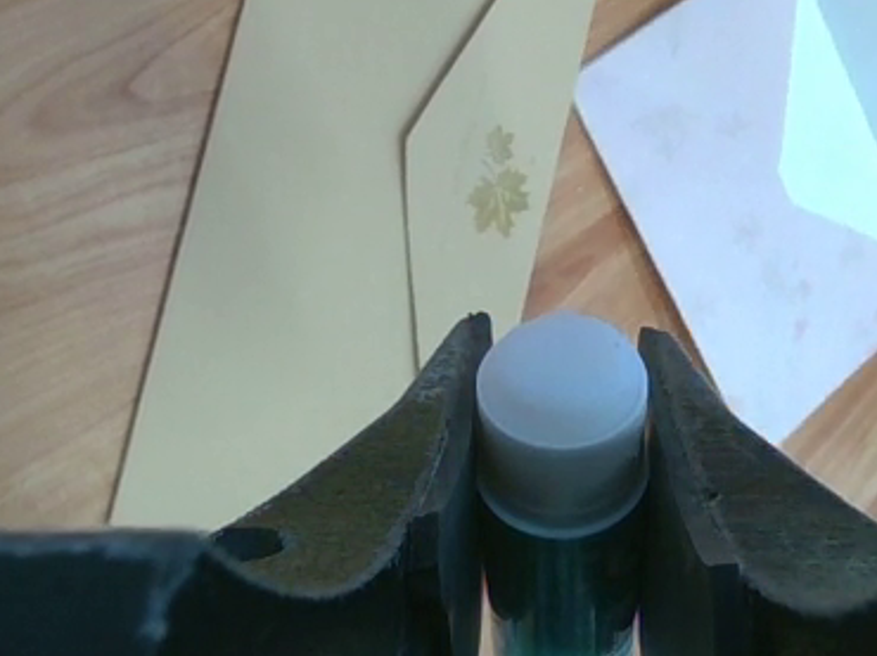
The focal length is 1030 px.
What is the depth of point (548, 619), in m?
0.12
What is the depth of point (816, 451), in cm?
43.9
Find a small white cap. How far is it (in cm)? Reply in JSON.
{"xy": [562, 382], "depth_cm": 10.8}
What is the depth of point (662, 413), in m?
0.11
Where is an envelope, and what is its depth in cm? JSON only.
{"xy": [380, 150], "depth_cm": 28.2}
